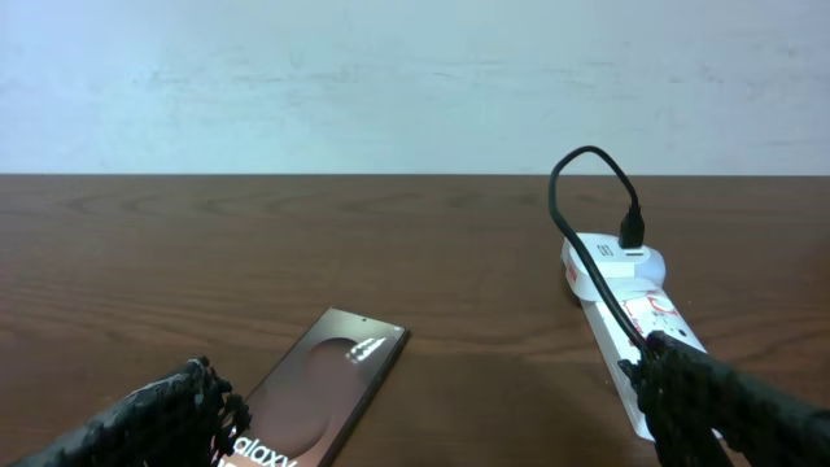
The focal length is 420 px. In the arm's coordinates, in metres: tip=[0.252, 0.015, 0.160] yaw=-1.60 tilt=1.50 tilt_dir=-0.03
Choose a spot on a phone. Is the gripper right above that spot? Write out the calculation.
Phone: at (315, 391)
Spot straight below the gripper: below the image
Gap right in the image ~ -0.067 m
Gap up in the image ~ 0.132 m
Image right, in the arm's axes = (cos(yaw), sin(yaw)) = (cos(-1.60), sin(-1.60)) = (-0.029, -1.000)
Image up, in the arm's axes = (-sin(yaw), cos(yaw)) = (1.000, -0.029)
Move = gap right * image right + gap up * image up = -0.067 * (-0.029, -1.000) + 0.132 * (1.000, -0.029) = (0.134, 0.063) m
Target = tip + move = (0.252, 0.015) + (0.134, 0.063) = (0.386, 0.078) m
Length of the move = sqrt(0.134**2 + 0.063**2) = 0.148 m
Lined up (within 0.02 m)? 0.148 >= 0.02, so no
